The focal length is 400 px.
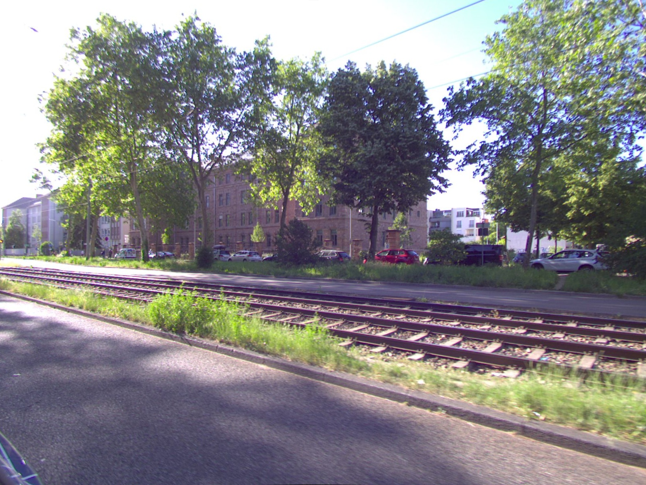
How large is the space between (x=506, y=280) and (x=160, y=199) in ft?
132

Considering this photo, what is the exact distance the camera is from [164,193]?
133 feet

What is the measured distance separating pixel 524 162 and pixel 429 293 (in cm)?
1470

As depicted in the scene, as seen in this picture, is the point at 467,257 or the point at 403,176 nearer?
the point at 467,257

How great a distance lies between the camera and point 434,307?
37.9ft

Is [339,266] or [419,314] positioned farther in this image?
[339,266]

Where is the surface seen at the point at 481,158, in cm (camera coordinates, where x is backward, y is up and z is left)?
(-2164, 434, -844)

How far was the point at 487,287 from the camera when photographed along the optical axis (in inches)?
679

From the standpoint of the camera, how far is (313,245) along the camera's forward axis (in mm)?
29953

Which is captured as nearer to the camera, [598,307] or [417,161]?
[598,307]

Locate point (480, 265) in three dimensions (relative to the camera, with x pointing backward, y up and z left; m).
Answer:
(-22.24, -1.21, -8.61)

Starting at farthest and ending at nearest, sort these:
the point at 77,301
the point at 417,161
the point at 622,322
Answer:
the point at 417,161, the point at 77,301, the point at 622,322

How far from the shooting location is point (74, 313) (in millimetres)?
9308

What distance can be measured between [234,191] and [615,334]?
67.7 m

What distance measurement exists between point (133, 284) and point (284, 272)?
390 inches

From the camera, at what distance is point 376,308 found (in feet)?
37.9

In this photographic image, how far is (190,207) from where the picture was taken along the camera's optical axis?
132 feet

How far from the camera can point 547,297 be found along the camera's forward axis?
50.9ft

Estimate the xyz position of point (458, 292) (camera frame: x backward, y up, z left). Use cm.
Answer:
(-1735, -208, -580)

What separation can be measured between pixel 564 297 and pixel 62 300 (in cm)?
1667

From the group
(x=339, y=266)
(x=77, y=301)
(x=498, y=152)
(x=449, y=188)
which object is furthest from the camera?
(x=449, y=188)

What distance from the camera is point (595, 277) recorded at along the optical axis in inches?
768

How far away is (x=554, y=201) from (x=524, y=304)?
79.1 feet
